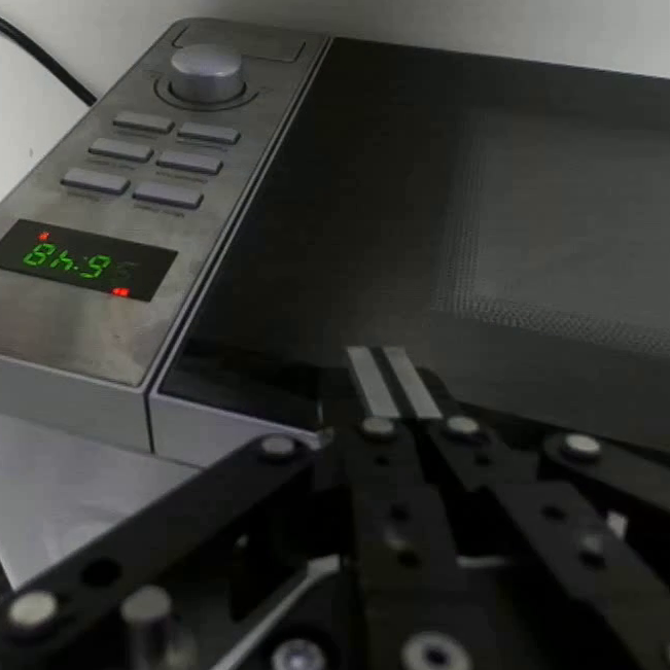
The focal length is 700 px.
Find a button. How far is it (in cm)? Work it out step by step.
Pixel: (81, 178)
Edge pixels: (65, 175), (126, 187)
Size in pixels = sqrt((126 - 65)^2 + (187 - 175)^2) = 62 px
True size ≈ 2.2 cm
Distance from the camera = focal length * true size / size in pixels = 700 * 2.2 / 62 = 24.8 cm
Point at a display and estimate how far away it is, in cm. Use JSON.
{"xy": [77, 257], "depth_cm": 21.6}
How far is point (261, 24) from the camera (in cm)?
35.1
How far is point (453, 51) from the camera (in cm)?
34.8
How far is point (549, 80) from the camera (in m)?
0.311
